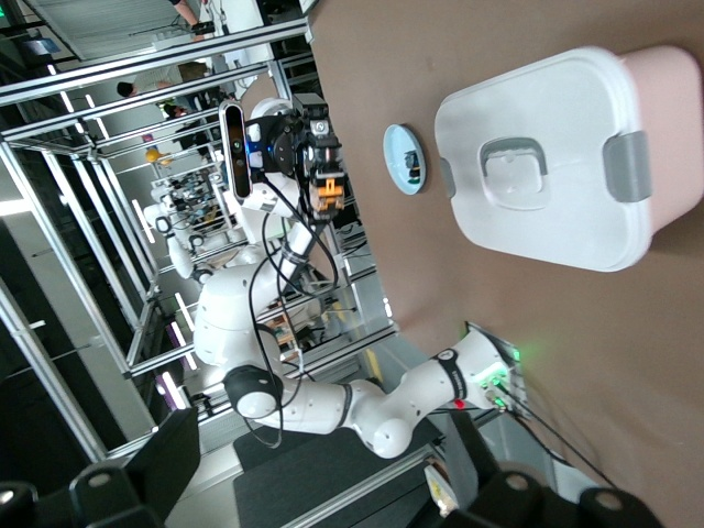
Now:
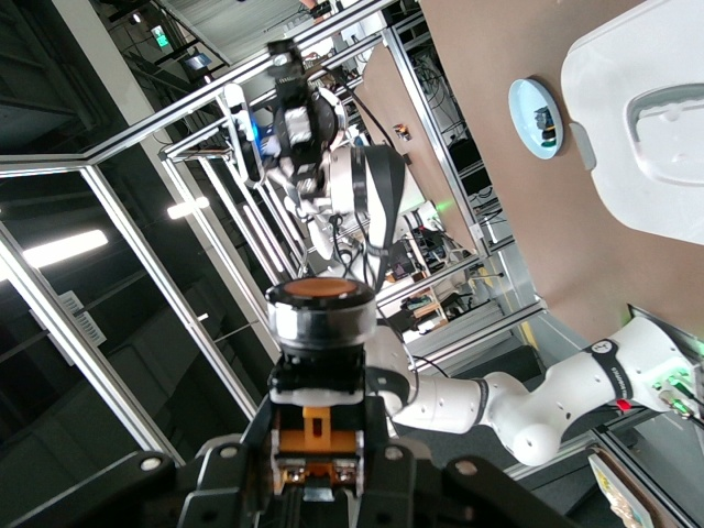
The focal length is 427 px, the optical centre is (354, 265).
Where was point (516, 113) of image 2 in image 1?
[388, 154]
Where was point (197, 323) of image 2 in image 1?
[28, 331]
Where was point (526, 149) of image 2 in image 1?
[394, 185]
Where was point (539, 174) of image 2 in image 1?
[403, 207]
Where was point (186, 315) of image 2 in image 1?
[15, 320]
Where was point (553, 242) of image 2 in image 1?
[410, 269]
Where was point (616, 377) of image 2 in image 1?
[455, 379]
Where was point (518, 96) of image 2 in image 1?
[392, 139]
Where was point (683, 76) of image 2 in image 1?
[517, 131]
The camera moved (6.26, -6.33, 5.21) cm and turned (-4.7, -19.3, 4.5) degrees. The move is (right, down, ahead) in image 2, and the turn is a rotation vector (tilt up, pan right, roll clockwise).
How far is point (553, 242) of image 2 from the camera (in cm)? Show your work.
Same point in image 1: (410, 269)
Lens distortion: small
Corrected for the turn = (410, 269) rotated by (4.7, 19.3, -4.5) degrees = (568, 221)
Parallax in y = 221 - 242 = -21 px
Pixels from centre = 221 - 265 = -44 px
Depth = (focal length * move down - pixels from centre * move ahead) / parallax = (427 * (-6.33) - (-44) * 5.21) / (-21) = (-2702.91 - (-229.24)) / (-21) = -2473.67 / (-21) = 117.8 cm
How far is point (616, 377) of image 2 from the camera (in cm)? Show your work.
Same point in image 1: (455, 379)
Lens distortion: small
Corrected for the turn = (455, 379) rotated by (4.7, 19.3, -4.5) degrees = (632, 341)
Parallax in y = 341 - 377 = -36 px
Pixels from centre = 341 - 265 = 76 px
Depth = (focal length * move down - pixels from centre * move ahead) / parallax = (427 * (-6.33) - 76 * 5.21) / (-36) = (-2702.91 - 395.96) / (-36) = -3098.87 / (-36) = 86.1 cm
